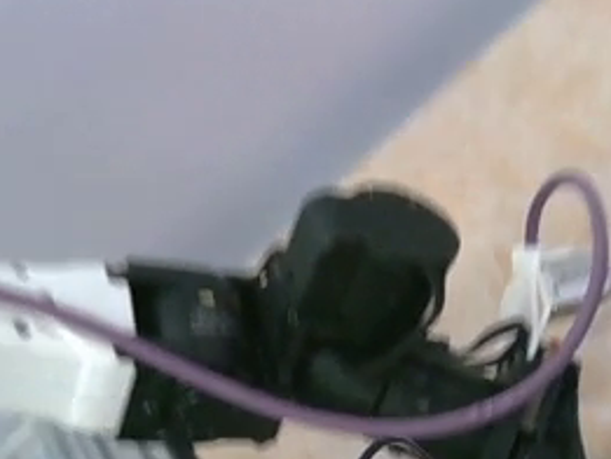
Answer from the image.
Camera-to-point at (239, 382) range, in meters?
about 0.413 m
Along the viewing direction, how far away is the point at (324, 354), in meters?
about 0.419 m
Next, the distance between the point at (347, 394) and the point at (476, 101). I need it in meters.
about 0.436 m
Can you tell how far the point at (19, 202) is from the camera, in meters?
about 0.751 m
Camera-to-point at (104, 62) range, in meters?
about 0.734 m
please estimate depth for the point at (347, 394)
I need it in meters.
about 0.416 m
What's the depth of the point at (476, 101) in this frame, in meters?
about 0.792 m
